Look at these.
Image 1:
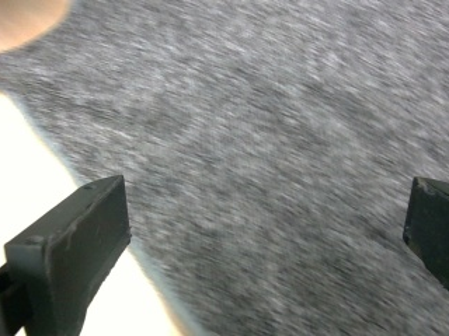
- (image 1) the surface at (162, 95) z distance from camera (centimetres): 17
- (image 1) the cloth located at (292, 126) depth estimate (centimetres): 15
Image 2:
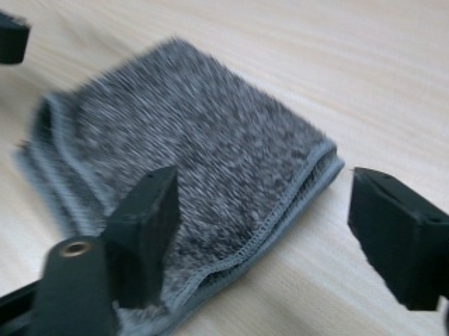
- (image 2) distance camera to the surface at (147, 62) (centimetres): 22
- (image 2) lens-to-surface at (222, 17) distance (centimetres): 27
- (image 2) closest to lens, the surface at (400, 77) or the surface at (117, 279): surface at (117, 279)
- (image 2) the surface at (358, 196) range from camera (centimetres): 9
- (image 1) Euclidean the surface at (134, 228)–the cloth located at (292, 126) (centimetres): 9
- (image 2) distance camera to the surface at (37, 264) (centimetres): 16
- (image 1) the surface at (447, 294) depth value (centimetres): 12
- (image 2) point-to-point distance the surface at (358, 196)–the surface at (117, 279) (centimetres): 7
